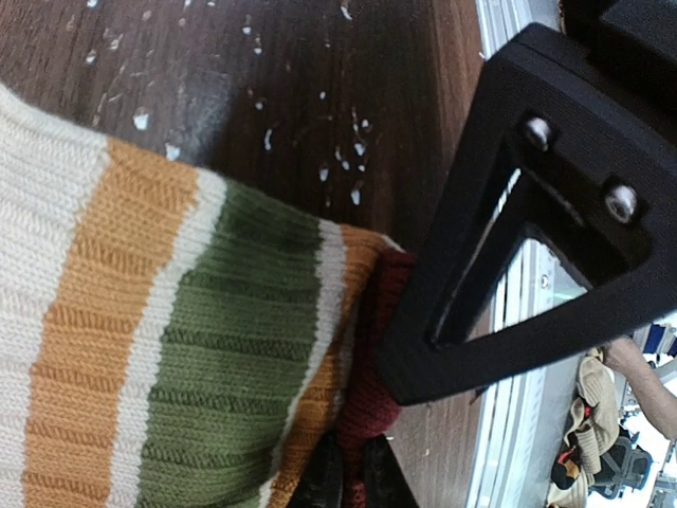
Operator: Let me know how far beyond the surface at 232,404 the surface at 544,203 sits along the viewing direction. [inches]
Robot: 1.4 in farther.
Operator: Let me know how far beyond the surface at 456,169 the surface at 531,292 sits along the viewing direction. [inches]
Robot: 5.8 in farther.
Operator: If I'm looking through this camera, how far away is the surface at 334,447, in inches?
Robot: The camera is 3.3 in from the surface at 334,447.
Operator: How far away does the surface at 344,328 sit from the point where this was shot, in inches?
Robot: That's 3.5 in.
